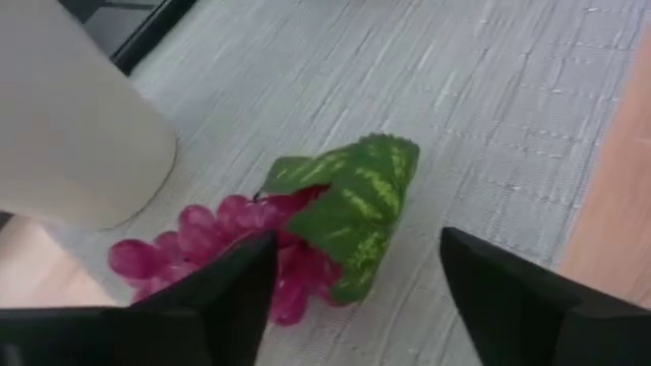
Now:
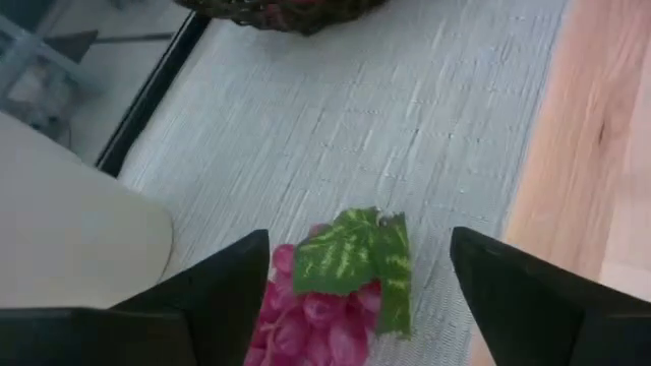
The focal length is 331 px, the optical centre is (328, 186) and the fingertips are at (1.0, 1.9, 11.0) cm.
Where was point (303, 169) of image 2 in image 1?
[343, 87]
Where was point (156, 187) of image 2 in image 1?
[164, 101]
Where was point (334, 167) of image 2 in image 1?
[381, 85]
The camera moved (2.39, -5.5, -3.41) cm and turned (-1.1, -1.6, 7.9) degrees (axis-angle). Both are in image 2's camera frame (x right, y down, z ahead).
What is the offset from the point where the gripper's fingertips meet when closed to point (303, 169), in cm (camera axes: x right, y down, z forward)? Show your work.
In image 1: (343, 87)
Lens distortion: small
Without the rotation = (343, 87) rotated by (1.1, 1.6, -7.9) degrees = (338, 78)
Shift in y = 78 - 169 = -91 px
Pixels from centre = 78 - 186 = -108 px
Depth = (focal length · move down - pixels from centre · move ahead) / shift = (331 · (-5.5) - (-108) · (-3.41)) / (-91) = (-1820.5 - 368.28) / (-91) = -2188.78 / (-91) = 24.1 cm
Right of the camera = (x - centre x) · depth / focal length = (303 - 328) · 24.1 / 331 = -1.8 cm
Down from the camera = (y - centre y) · depth / focal length = (169 - 186) · 24.1 / 331 = -1.2 cm
From the fingertips = (right, down, depth) - fingertips = (-1.8, -1.2, 24.1) - (1.0, 1.9, 11.0) = (-2.8, -3.1, 13.1) cm
Would closing now pinch that exact spot? no
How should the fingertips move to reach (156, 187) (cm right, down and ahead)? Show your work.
In image 1: (164, 101)
Lens distortion: small
Without the rotation = (164, 101) rotated by (1.1, 1.6, -7.9) degrees = (164, 118)
Shift in y = 118 - 187 = -69 px
Pixels from centre = 118 - 186 = -68 px
Depth = (focal length · move down - pixels from centre · move ahead) / shift = (331 · (-5.5) - (-68) · (-3.41)) / (-69) = (-1820.5 - 231.88) / (-69) = -2052.38 / (-69) = 29.7 cm
Right of the camera ≈ -15.6 cm
Down from the camera ≈ 0.1 cm
From the fingertips = (right, down, depth) - fingertips = (-15.6, 0.1, 29.7) - (1.0, 1.9, 11.0) = (-16.6, -1.8, 18.7) cm
Would closing now pinch that exact spot? no
